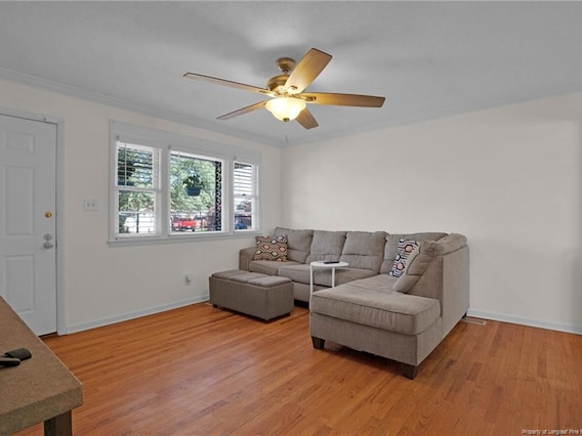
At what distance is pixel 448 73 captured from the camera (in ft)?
9.72

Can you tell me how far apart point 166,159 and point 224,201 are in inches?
42.5

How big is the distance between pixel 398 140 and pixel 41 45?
382 centimetres

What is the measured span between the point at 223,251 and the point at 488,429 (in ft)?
12.5

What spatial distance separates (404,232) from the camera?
4.35 m

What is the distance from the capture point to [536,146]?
3396 mm

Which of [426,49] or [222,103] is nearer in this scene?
[426,49]

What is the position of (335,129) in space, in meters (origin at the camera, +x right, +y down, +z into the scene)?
(0.67, -1.32, 4.89)

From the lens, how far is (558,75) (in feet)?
9.61

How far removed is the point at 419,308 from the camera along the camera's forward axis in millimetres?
2422

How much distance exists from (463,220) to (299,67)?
280 centimetres

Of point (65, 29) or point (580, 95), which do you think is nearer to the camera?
point (65, 29)

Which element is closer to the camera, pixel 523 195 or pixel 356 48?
pixel 356 48

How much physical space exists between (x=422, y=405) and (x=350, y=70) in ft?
8.68

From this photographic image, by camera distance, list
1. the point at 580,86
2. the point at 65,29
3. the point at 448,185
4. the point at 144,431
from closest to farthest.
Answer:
1. the point at 144,431
2. the point at 65,29
3. the point at 580,86
4. the point at 448,185

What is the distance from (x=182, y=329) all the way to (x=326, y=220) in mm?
2649

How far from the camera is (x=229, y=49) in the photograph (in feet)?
8.54

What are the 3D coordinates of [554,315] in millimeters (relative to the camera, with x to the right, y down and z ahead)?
(2707, 1003, 3286)

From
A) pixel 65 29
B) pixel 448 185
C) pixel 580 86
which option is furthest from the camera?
pixel 448 185

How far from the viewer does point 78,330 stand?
11.5 feet

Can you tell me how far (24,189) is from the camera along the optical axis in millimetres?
3227

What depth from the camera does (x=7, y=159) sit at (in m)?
3.13

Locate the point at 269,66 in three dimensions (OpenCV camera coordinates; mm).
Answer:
(-178, -1311, 2861)
